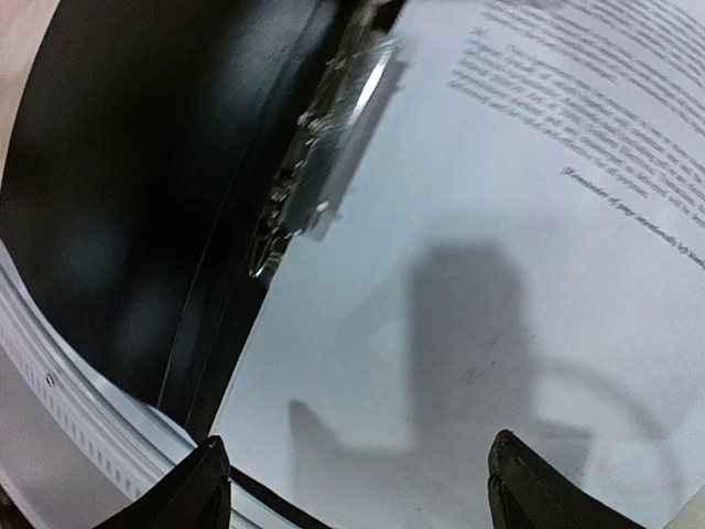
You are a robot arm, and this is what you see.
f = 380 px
> With 12 o'clock as straight ahead, which is closer to the direction of the black folder seen at <122, 165> for a viewer at the camera looking where it looks: 9 o'clock or 3 o'clock?
9 o'clock
> From the camera's view, which side of the metal clip seen at <325, 144> faces away from the black folder seen at <122, 165>, left or right, so a sideways reach there won't hit the black folder seen at <122, 165>?
right
> In a mirrored copy of this image, which would be further right, the metal clip seen at <325, 144> or the files seen at <529, 287>?
the metal clip
> Which of the black folder seen at <122, 165> or the files seen at <529, 287> survives longer if the picture is cropped downward from its top?
the files
